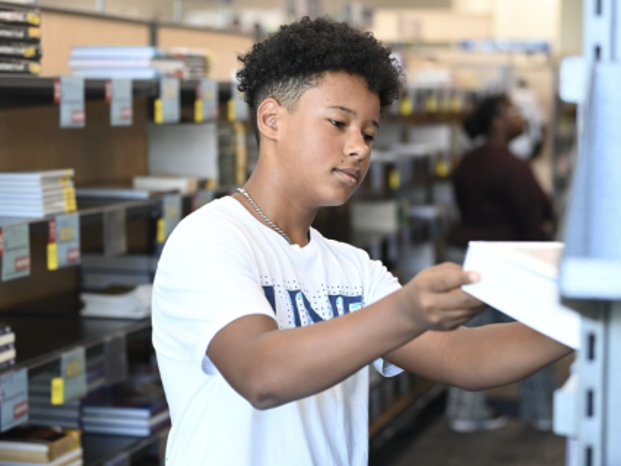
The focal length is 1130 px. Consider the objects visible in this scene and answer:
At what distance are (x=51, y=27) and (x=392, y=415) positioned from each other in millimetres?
2763

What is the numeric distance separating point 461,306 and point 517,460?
470 centimetres

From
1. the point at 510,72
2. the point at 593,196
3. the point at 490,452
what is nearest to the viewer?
the point at 593,196

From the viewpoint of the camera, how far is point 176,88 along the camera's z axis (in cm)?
381

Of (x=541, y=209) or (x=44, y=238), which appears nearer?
(x=44, y=238)

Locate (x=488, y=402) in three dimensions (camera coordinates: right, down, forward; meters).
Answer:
(1.05, 1.00, 6.64)

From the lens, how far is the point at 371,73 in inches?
69.0

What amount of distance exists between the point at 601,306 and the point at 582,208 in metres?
0.09

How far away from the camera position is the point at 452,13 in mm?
11685

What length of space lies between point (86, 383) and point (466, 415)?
10.8 ft

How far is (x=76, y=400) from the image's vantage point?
3731mm

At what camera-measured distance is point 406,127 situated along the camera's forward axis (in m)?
7.76

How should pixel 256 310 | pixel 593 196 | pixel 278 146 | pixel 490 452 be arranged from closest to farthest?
pixel 593 196 < pixel 256 310 < pixel 278 146 < pixel 490 452

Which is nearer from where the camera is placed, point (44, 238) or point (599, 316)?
point (599, 316)

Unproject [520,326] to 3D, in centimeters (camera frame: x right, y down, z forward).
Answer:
(30, 14, 162)

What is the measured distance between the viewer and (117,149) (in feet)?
14.9

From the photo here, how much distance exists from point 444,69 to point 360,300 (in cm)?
741

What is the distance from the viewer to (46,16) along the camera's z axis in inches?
160

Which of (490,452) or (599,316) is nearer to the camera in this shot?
(599,316)

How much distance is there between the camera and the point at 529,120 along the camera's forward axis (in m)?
8.73

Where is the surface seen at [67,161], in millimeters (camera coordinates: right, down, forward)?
(-894, -264, 4168)

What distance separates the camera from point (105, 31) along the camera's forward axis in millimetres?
4470

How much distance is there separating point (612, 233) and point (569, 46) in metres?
13.9
